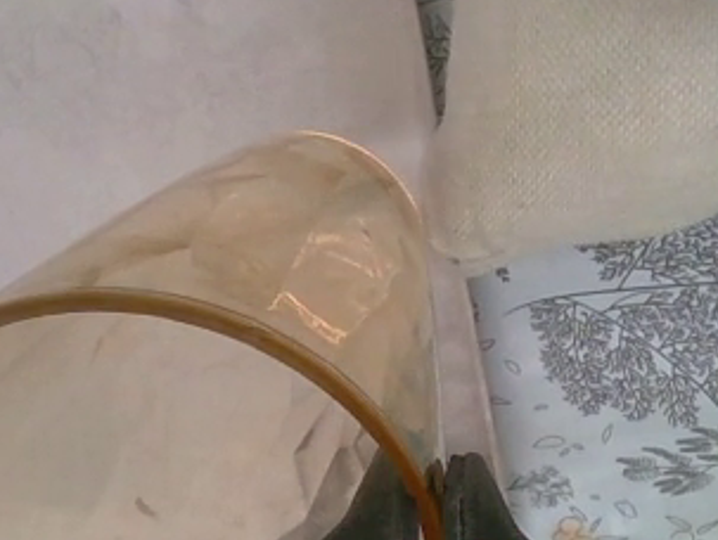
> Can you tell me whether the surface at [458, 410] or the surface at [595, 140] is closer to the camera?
The surface at [595, 140]
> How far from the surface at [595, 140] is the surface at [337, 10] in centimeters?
11.9 cm
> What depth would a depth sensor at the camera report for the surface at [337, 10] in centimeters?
29.8 cm
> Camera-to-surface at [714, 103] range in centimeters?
18.7 cm
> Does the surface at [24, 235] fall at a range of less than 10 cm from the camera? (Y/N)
N
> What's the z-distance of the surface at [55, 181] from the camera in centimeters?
34.0 cm
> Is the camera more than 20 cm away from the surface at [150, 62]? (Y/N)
Y
